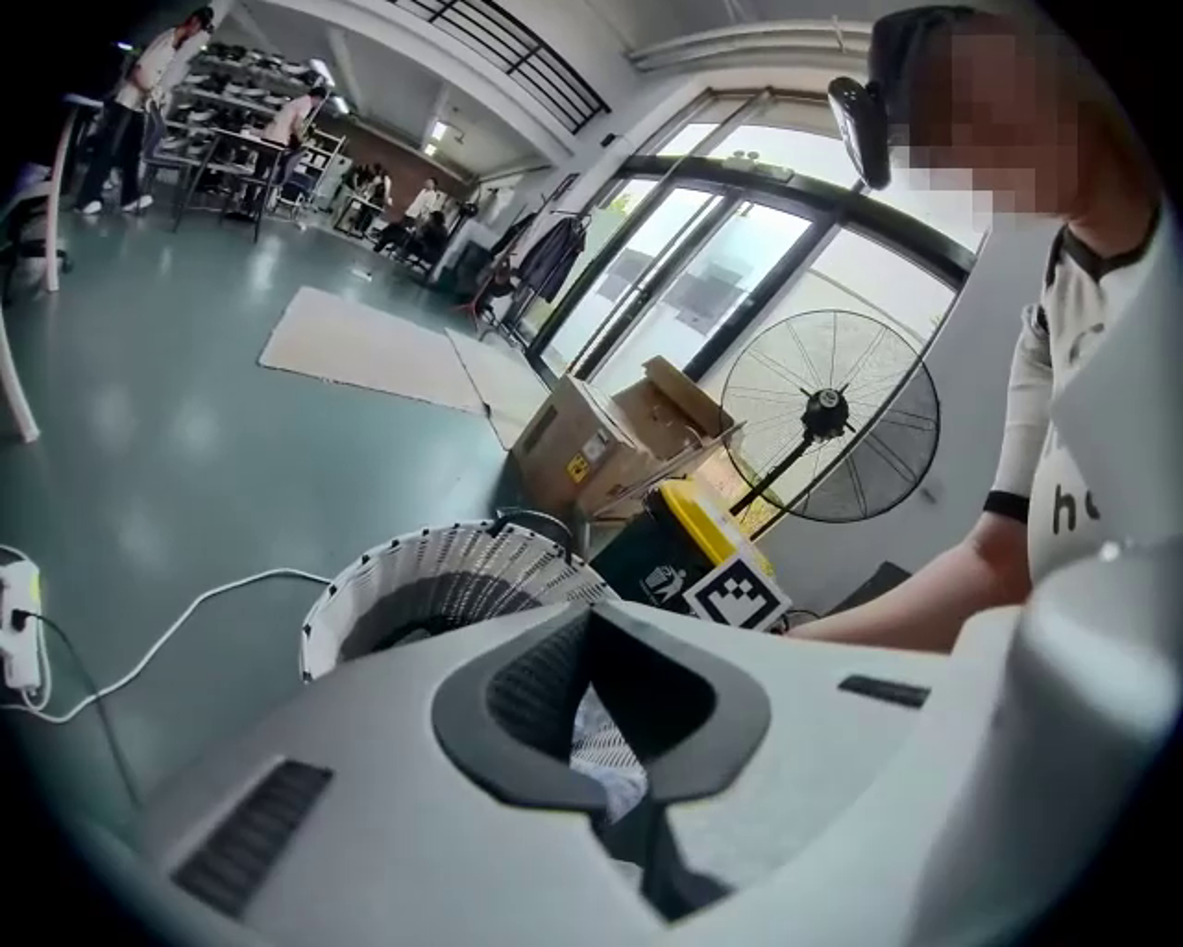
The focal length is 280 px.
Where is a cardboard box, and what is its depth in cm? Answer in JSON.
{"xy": [588, 444], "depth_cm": 101.1}
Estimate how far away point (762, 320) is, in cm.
148.8
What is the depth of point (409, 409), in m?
1.05
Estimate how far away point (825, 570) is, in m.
0.94
